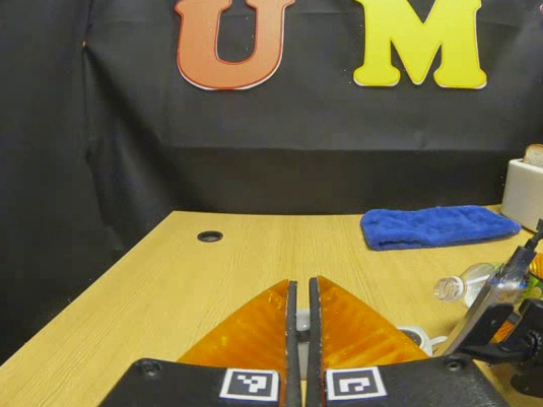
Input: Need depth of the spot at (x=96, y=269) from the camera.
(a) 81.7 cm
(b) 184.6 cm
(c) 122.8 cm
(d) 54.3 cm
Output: (a)
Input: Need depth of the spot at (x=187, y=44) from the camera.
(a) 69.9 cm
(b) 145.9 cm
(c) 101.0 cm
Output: (a)
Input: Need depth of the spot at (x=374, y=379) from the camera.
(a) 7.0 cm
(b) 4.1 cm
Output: (a)
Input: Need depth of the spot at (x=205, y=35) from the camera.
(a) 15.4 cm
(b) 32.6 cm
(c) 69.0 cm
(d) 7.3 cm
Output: (c)
